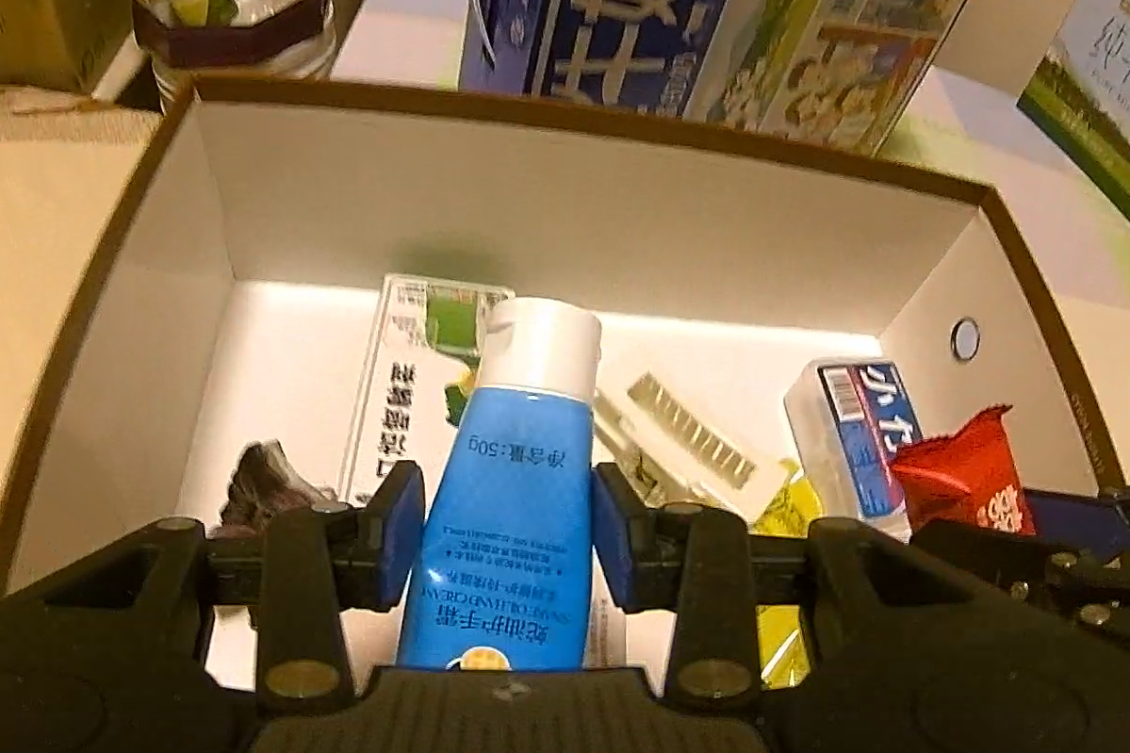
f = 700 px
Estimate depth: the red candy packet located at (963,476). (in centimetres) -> The red candy packet located at (963,476) sits about 15.5 centimetres away.
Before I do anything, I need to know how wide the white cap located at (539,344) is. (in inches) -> Something like 1.1 inches.
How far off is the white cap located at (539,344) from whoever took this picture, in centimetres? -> The depth is 15.4 centimetres.
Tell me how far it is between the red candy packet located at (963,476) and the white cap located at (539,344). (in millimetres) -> About 120 millimetres apart.
